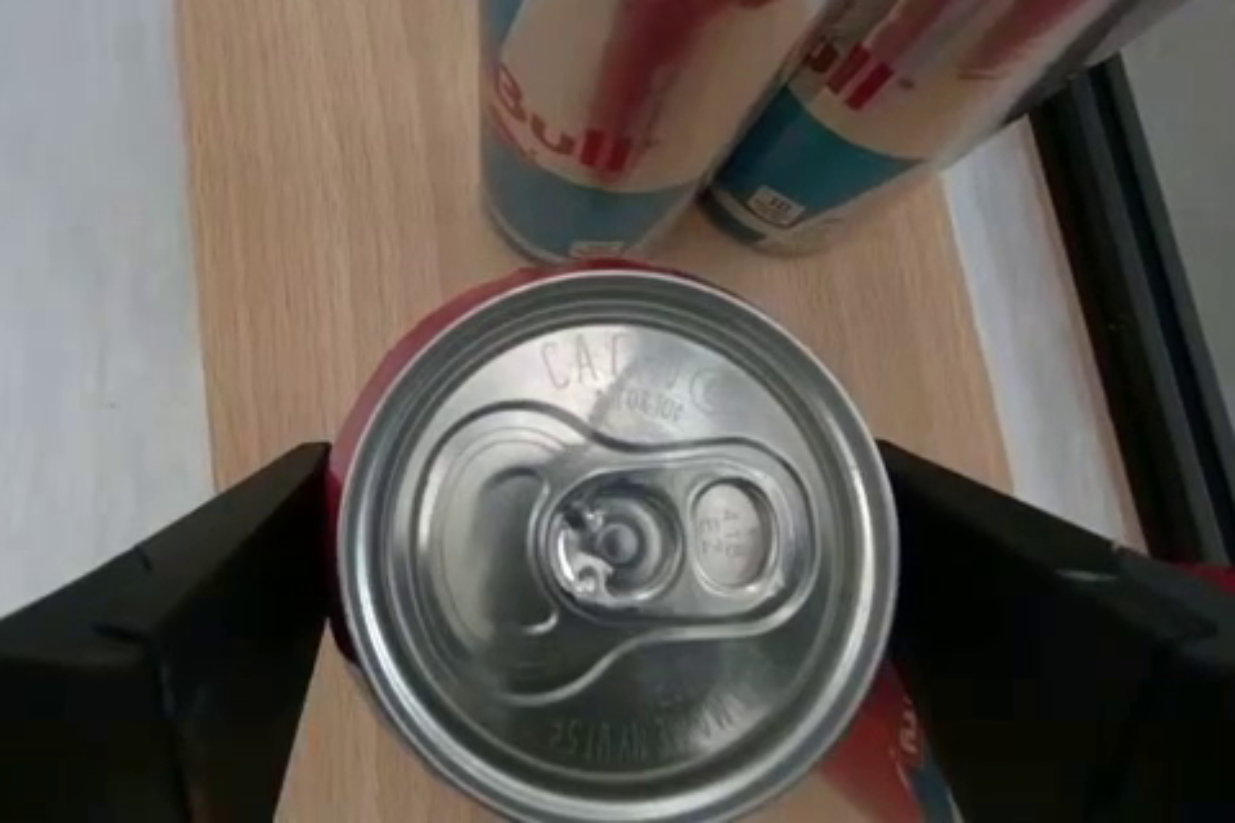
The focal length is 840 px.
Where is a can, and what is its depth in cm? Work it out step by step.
Location: (613, 528)
Endpoints: (333, 542), (896, 542)
Apparent size = 896 - 333 = 563 px
Actual size: about 6.0 cm
Depth = focal length * actual size / apparent size = 840 * 6.0 / 563 = 9.0 cm
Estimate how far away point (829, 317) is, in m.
0.217
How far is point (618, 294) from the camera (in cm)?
9.4
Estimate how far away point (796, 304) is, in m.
0.217
